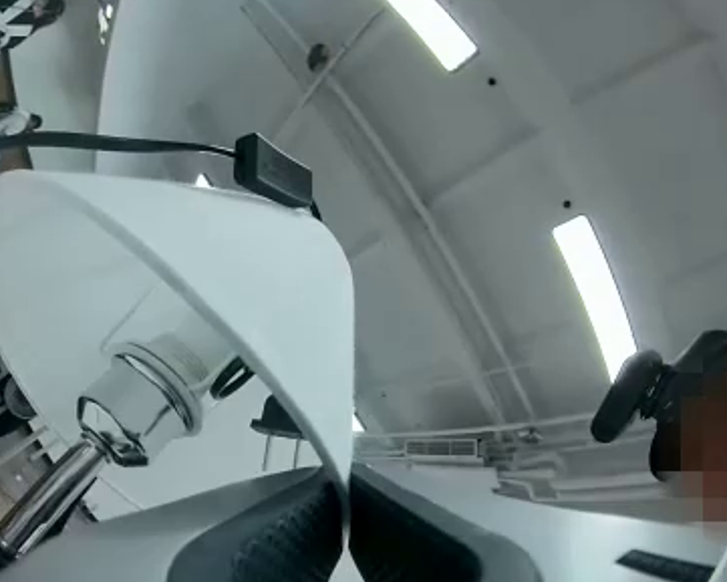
(1) What is the true 3D distance from the spot at pixel <472, 99> to the spot at pixel <524, 200>?
Solution: approx. 0.86 m
(2) Depth to the spot at pixel <365, 448>, please.
Solution: approx. 3.77 m
(3) How far is the spot at pixel <524, 200> from me, looking through this camera?
Solution: approx. 2.17 m
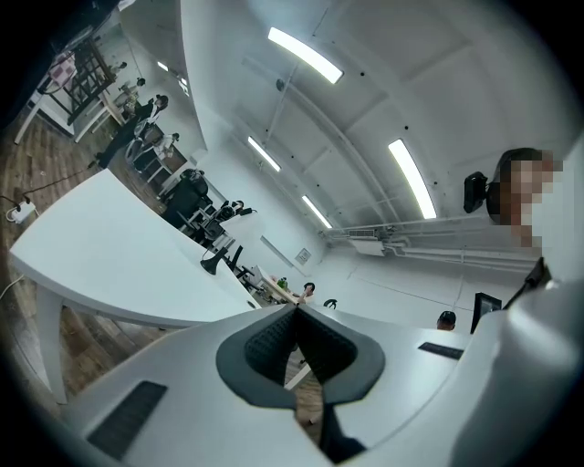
(4) What is the true 3D distance from the spot at pixel <209, 274> to the spot at pixel <411, 249>?
Solution: approx. 3.11 m
(5) Depth to the spot at pixel <209, 274>, please.
Solution: approx. 0.60 m
(6) How far is the spot at pixel <203, 311> from me, looking through this camera?
Solution: approx. 0.34 m
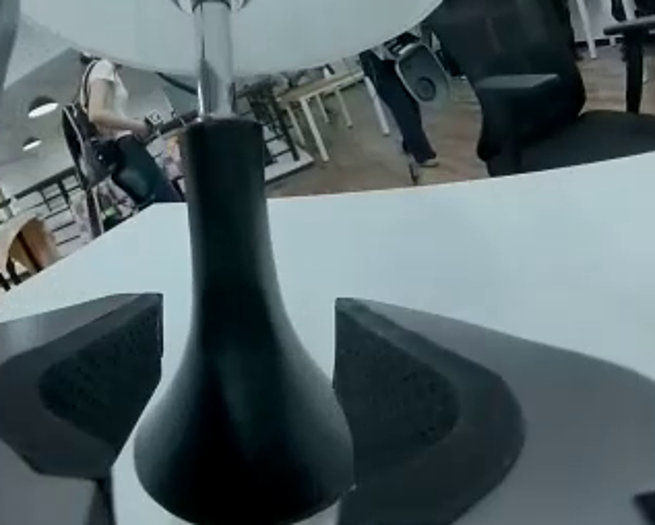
(7) What is the true 3D distance from the spot at pixel <476, 116> to the spot at pixel <507, 145>?
Solution: approx. 2.25 m
(8) Depth to the spot at pixel <507, 145>, please.
Solution: approx. 0.79 m
(9) How far is the spot at pixel <478, 265> from me, looking through this camera?
Solution: approx. 0.22 m
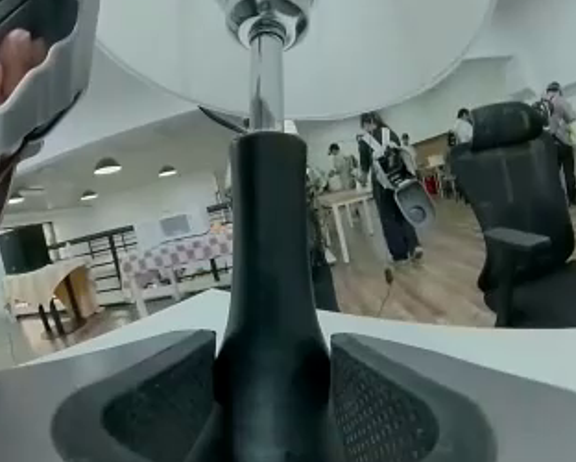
(10) What is the true 3D distance from the spot at pixel <362, 281> to the spot at pixel <456, 255>?
Solution: approx. 0.98 m
(11) Depth to the spot at pixel <456, 255>, please.
Solution: approx. 2.57 m
(12) How far is the spot at pixel <69, 143> from me, looking through this camera?
Solution: approx. 3.14 m
